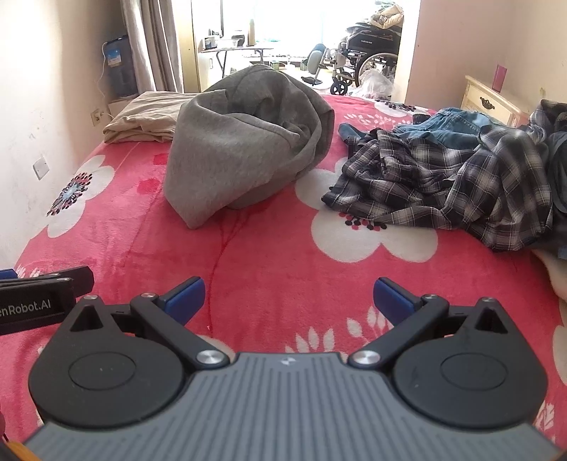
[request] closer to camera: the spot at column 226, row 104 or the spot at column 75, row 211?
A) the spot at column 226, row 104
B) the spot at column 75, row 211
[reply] A
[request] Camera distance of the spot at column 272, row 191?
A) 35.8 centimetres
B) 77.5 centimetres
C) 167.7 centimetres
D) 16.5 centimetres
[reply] A
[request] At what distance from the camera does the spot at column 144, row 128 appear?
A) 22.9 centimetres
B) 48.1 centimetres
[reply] B
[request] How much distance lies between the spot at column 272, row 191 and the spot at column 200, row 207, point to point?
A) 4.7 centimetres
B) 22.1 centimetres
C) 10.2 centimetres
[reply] C
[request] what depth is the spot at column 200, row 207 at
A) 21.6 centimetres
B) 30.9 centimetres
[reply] B
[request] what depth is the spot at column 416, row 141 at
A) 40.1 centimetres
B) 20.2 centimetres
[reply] A
